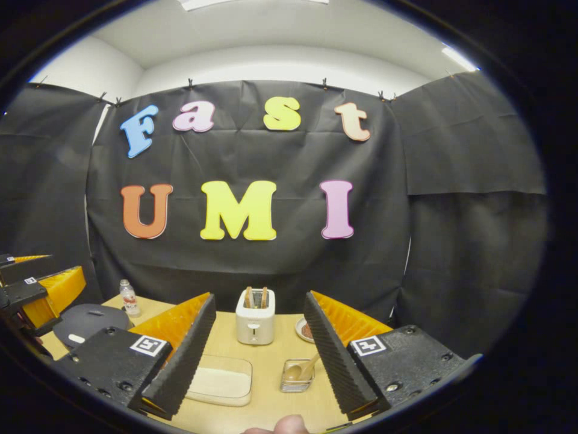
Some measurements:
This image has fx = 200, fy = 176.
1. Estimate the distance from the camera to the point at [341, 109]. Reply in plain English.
The camera is 102.7 cm from the point at [341, 109].
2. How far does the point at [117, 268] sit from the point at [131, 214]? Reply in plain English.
Somewhere around 38.5 cm.
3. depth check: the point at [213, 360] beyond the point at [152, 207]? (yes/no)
No
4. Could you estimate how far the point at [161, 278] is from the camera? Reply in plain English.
About 79.7 cm.
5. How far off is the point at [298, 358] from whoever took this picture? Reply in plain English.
Roughly 47.2 cm from the viewpoint.
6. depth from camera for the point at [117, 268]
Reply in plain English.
That's 74.0 cm.
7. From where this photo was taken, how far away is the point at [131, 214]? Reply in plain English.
Roughly 77.1 cm from the viewpoint.
